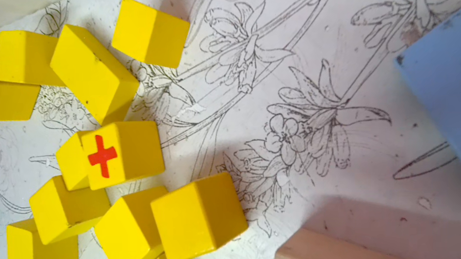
The yellow cube at [199, 214] is roughly 0.040 m across.
From the lens, the yellow cube at [199, 214] is about 0.143 m away.
